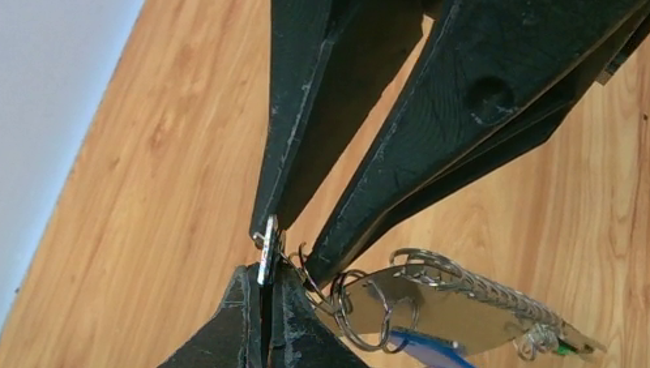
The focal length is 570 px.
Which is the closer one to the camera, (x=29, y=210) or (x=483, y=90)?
(x=483, y=90)

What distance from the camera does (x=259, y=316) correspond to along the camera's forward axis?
0.107 metres

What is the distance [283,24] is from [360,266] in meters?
0.335

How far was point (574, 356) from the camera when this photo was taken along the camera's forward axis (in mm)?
343

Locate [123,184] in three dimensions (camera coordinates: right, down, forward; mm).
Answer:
(-238, 1, 646)

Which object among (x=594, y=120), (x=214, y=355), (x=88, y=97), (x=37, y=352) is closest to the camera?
(x=214, y=355)

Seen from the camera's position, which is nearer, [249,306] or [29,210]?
[249,306]

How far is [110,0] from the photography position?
0.803 meters

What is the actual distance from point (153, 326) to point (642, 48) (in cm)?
45.7

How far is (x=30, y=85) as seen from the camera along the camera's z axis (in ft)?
2.297

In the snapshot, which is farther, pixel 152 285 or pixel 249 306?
pixel 152 285

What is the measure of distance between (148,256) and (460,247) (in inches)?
12.67

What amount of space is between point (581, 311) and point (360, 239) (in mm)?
272

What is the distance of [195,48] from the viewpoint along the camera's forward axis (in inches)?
27.67

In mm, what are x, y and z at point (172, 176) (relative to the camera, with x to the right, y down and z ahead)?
(-167, -8, 606)

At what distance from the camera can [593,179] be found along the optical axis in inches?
15.33

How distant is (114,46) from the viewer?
807 millimetres

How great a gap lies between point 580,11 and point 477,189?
1.174 feet

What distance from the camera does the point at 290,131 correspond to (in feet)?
0.417

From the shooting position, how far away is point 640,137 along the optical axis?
387 millimetres

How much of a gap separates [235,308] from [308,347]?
0.076 feet

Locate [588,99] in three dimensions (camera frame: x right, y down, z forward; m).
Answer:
(0.184, -0.059, 0.417)

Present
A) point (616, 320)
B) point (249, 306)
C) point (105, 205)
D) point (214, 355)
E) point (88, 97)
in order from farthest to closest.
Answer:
1. point (88, 97)
2. point (105, 205)
3. point (616, 320)
4. point (249, 306)
5. point (214, 355)
